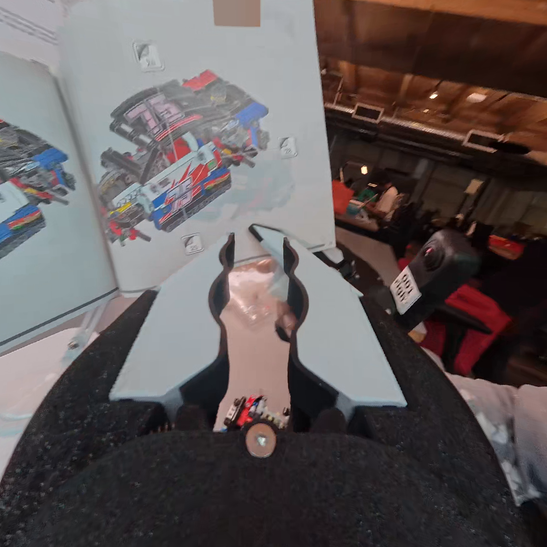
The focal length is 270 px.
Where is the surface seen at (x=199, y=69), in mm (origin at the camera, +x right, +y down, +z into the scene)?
(-61, -166, 214)

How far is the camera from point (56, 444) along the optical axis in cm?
5.3

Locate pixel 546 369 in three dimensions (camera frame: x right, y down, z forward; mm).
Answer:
(2489, 875, 2636)

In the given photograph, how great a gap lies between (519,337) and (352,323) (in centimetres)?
117.9

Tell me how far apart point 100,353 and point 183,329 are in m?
0.022

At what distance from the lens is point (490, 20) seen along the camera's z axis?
281.7 cm

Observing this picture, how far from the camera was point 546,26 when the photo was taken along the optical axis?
8.951ft

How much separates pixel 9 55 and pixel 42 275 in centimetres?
16.1

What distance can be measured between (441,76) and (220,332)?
419.0cm

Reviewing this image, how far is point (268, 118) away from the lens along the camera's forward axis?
0.758 feet

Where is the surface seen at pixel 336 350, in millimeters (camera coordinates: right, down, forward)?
(17, 21, 76)

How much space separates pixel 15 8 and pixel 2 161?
14.6cm

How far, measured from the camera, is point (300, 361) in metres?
0.072

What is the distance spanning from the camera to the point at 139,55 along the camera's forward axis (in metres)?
0.203

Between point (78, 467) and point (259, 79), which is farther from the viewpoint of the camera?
point (259, 79)

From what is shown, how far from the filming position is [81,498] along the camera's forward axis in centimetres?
4.4

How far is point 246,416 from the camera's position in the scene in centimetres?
34.7

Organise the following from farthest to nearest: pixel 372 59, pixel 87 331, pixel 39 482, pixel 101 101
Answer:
1. pixel 372 59
2. pixel 87 331
3. pixel 101 101
4. pixel 39 482

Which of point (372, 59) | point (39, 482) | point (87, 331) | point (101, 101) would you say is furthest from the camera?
point (372, 59)

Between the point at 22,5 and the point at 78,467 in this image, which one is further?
the point at 22,5

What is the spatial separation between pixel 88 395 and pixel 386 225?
12.455 ft

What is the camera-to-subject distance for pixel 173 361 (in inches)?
2.77

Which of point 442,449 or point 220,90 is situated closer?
point 442,449
